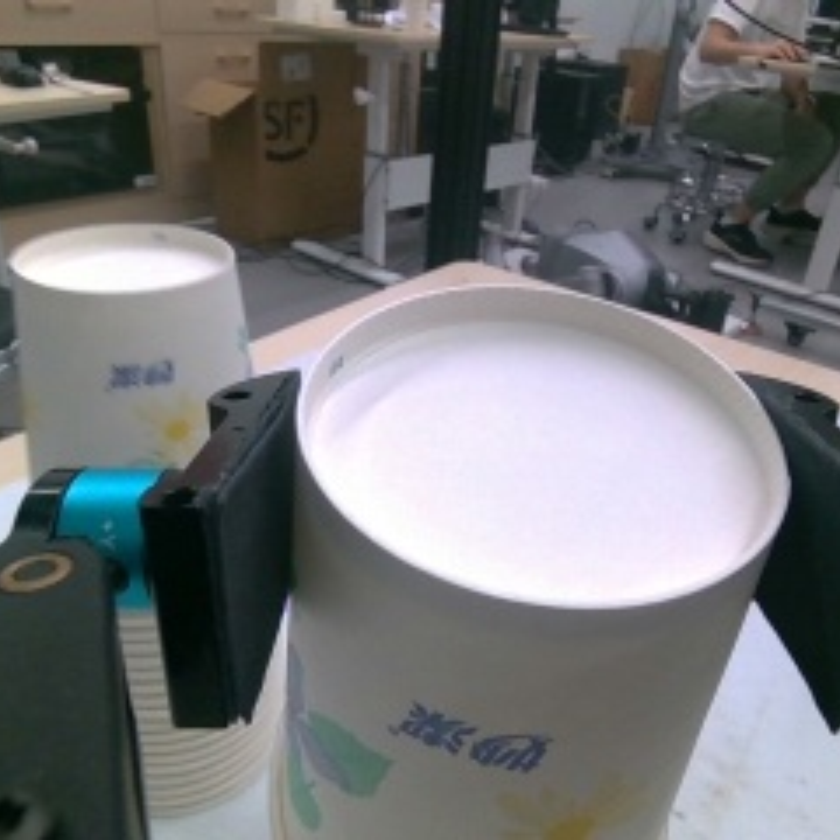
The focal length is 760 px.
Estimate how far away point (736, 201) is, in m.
3.390
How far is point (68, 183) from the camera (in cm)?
251.1
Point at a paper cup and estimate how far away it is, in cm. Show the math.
Position in the image: (131, 337)
Endpoints: (22, 354), (245, 336)
Apparent size = sqrt((245 - 22)^2 + (354 - 336)^2) = 224 px
Actual size: about 5.2 cm
Depth = focal length * actual size / apparent size = 760 * 5.2 / 224 = 17.6 cm
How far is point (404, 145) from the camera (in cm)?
236.0
